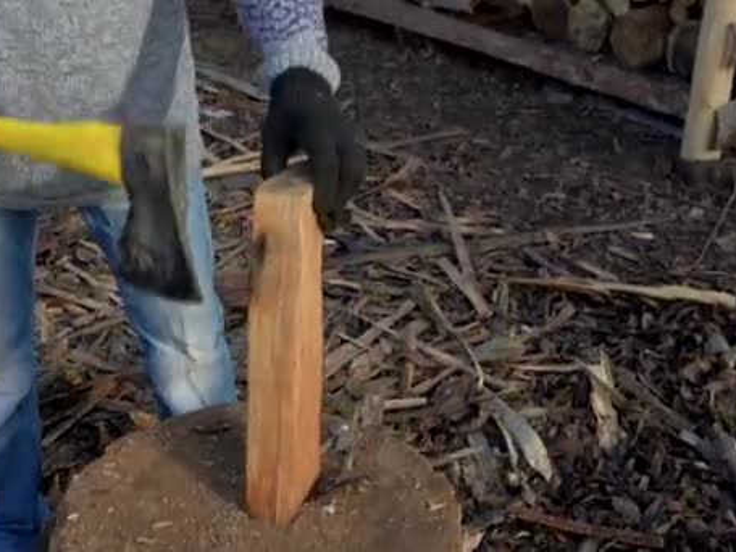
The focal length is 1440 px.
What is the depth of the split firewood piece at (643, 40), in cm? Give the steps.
Endpoints: (640, 7), (640, 69)
Physical size ≈ 23.3 cm
Size in pixels = 69 - 7 = 62 px
Depth = focal length × physical size / size in pixels = 1440 × 23.3 / 62 = 541.2 cm
